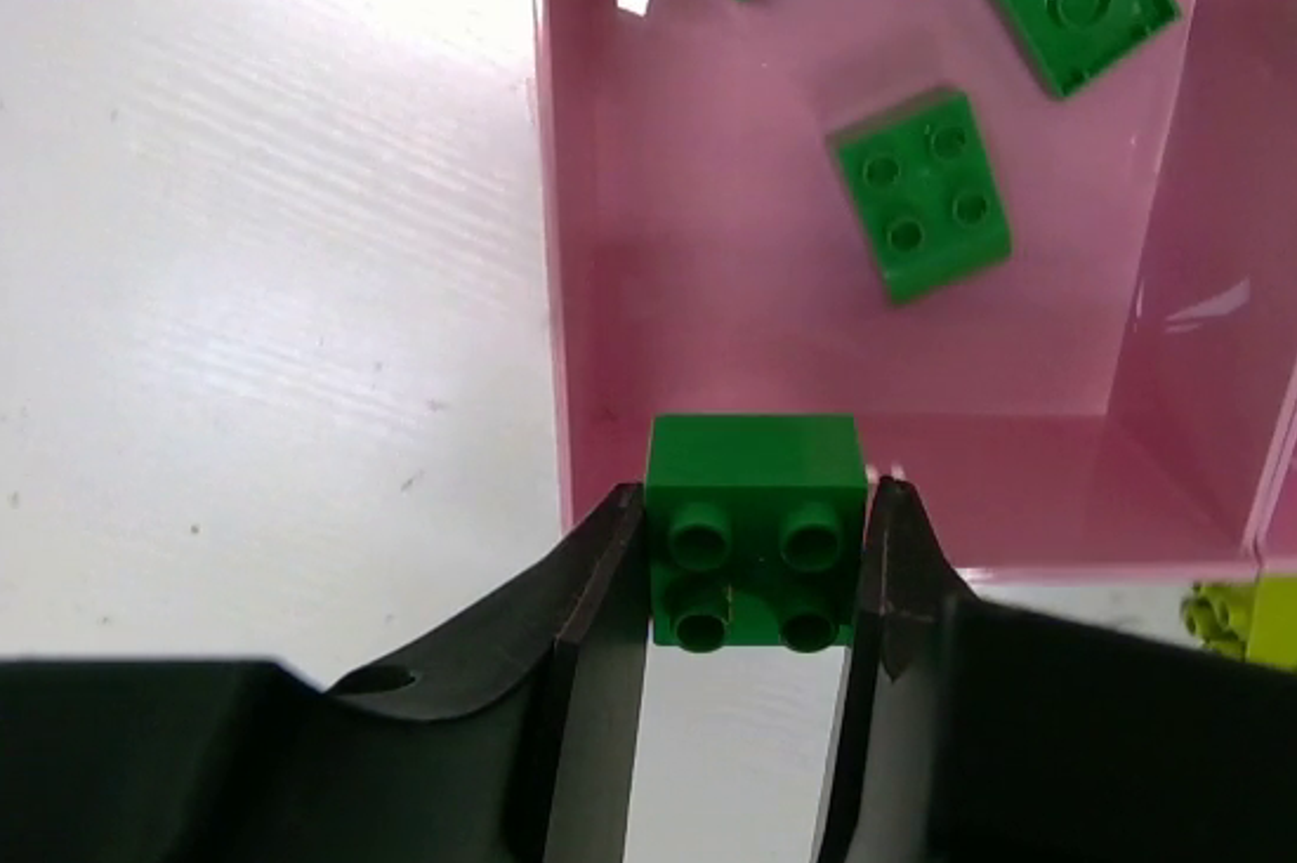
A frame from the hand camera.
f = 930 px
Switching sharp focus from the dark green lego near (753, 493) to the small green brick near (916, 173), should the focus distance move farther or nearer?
farther
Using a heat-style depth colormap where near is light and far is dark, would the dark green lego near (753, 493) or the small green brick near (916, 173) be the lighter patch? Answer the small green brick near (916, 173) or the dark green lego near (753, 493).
the dark green lego
